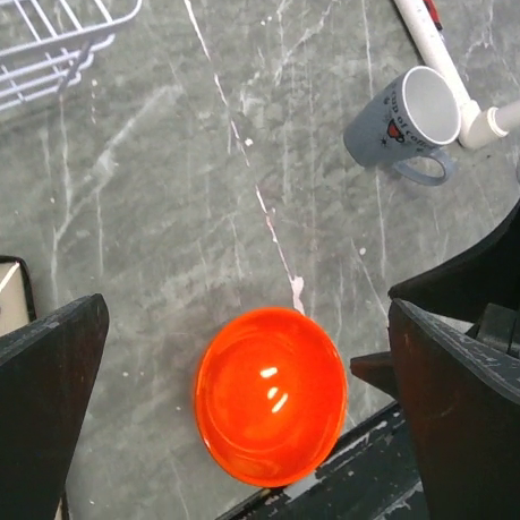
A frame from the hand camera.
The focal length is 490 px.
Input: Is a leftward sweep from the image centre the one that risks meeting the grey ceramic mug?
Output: No
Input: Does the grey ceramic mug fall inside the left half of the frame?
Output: No
